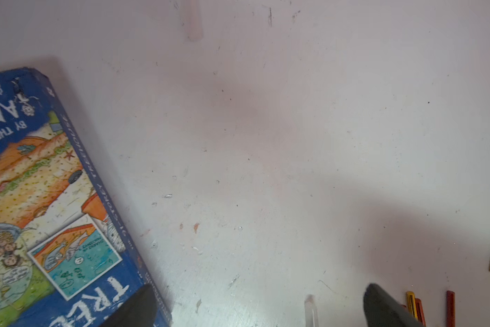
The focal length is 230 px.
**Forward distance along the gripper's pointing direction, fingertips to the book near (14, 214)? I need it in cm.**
5

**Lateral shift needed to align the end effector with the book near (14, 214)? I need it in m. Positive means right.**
-0.15

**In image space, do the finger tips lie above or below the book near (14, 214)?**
below

